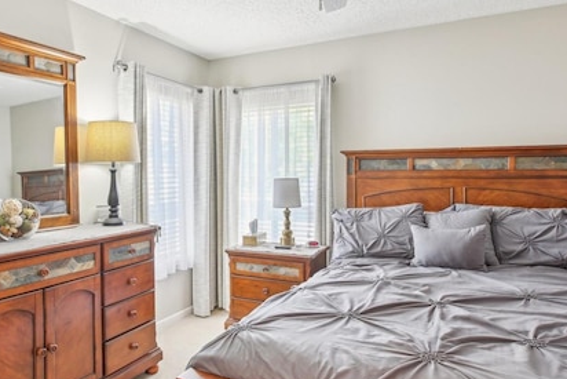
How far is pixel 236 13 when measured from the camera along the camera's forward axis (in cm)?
306

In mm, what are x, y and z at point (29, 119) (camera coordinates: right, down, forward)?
(-1689, -467, 2496)

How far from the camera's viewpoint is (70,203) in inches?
108

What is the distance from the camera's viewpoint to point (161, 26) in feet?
10.8

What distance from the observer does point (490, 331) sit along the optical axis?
1.62 meters

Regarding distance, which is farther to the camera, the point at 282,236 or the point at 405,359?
the point at 282,236

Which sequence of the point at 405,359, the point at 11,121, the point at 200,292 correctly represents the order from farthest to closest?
the point at 200,292, the point at 11,121, the point at 405,359

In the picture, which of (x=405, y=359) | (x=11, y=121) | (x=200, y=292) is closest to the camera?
(x=405, y=359)

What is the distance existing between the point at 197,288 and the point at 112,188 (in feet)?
5.16

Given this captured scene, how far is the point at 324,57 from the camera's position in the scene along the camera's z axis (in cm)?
385

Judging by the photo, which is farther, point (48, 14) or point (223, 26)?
point (223, 26)

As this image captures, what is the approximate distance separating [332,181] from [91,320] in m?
2.31

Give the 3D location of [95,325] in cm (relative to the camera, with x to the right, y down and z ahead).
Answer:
(-116, 84, 236)

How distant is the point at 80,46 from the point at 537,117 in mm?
3539

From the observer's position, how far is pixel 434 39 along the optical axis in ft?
11.5

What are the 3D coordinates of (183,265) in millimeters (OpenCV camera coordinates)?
(-991, 741, 3842)

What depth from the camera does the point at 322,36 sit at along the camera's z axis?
3.70 meters

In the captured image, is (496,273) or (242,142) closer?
(496,273)

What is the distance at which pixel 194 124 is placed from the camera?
4.01 meters

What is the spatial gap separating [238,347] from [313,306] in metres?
0.45

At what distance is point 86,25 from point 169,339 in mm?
2639

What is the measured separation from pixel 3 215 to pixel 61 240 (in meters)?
0.35

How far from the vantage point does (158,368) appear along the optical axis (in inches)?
113
